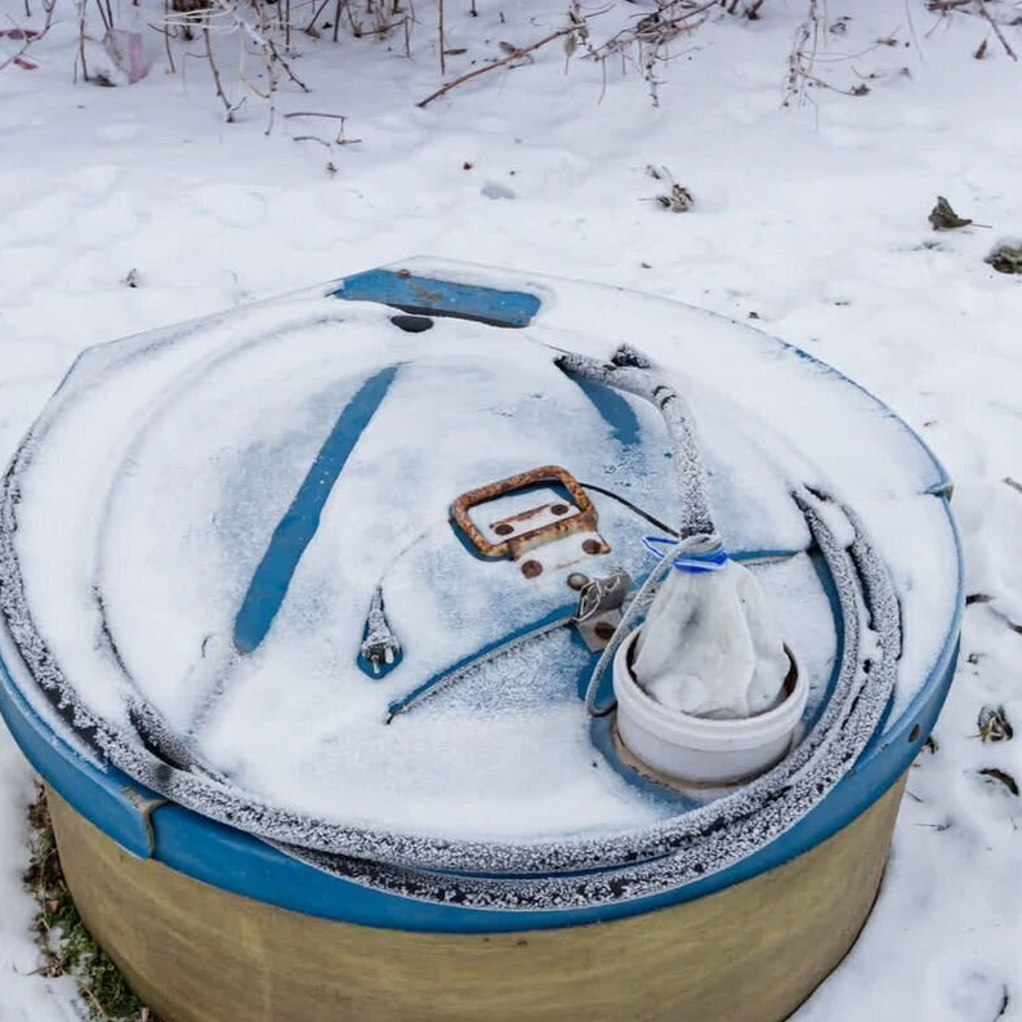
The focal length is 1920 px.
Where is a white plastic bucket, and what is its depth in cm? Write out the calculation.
Pixel: (704, 733)
Edges: (616, 721), (793, 740)
Size in the image = √((793 − 616)² + (740 − 721)²) = 178 px
True size ≈ 15.6 cm
Distance from the camera = focal length × true size ÷ size in the image = 1920 × 15.6 ÷ 178 = 168.3 cm
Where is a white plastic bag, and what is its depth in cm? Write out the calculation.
Pixel: (712, 645)
Edges: (681, 571), (741, 715)
Size in the image = √((741 − 681)² + (715 − 571)²) = 156 px
True size ≈ 13.7 cm
Distance from the camera = focal length × true size ÷ size in the image = 1920 × 13.7 ÷ 156 = 168.6 cm
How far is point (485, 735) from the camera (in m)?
1.754
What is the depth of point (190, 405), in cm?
215.6
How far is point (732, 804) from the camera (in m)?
1.682
